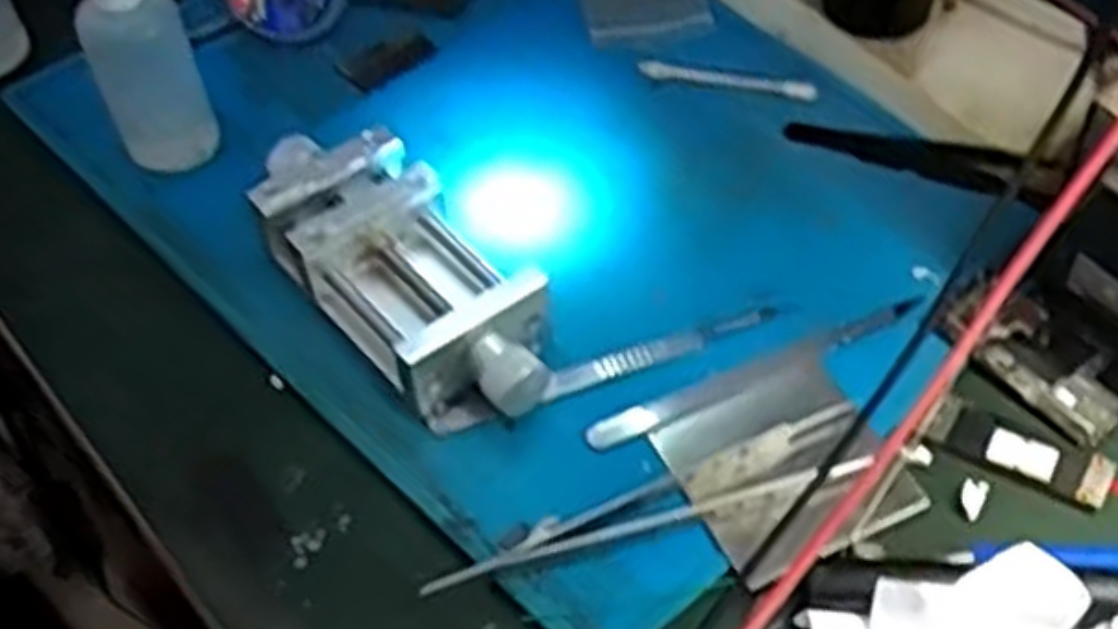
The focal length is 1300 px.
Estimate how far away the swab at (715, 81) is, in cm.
52.7
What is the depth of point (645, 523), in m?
0.404
